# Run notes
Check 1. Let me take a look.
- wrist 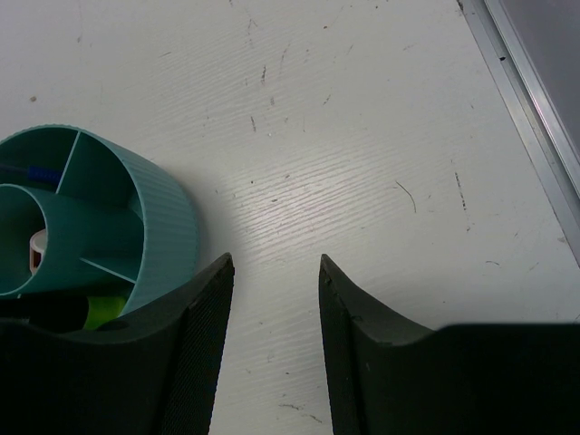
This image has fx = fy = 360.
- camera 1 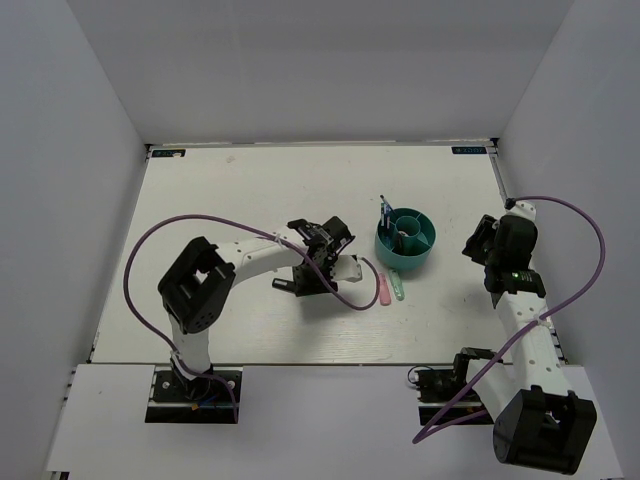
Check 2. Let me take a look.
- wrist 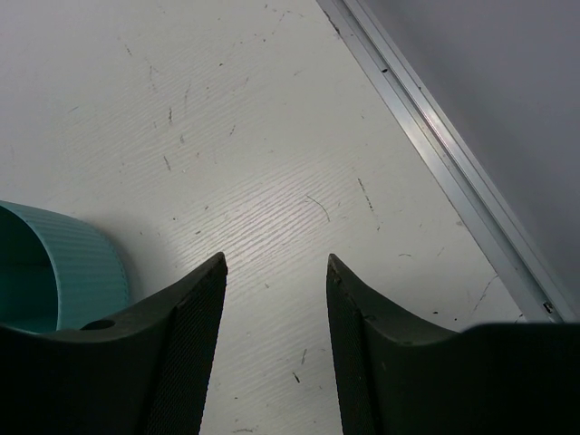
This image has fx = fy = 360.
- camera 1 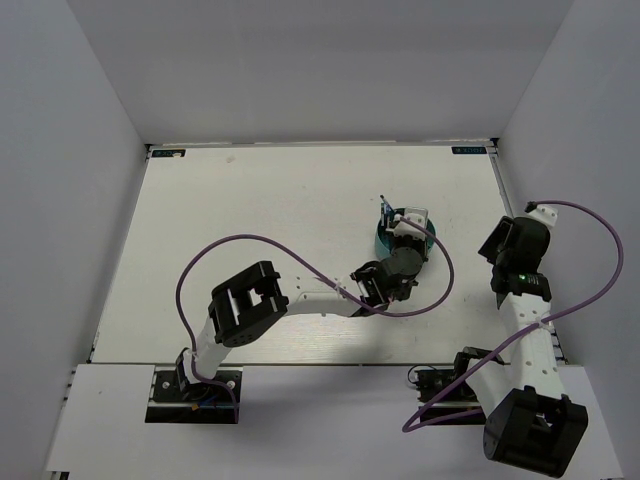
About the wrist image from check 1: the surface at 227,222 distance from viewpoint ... 30 cm
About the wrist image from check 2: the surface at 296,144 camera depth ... 30 cm
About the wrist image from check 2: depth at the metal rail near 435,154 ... 30 cm
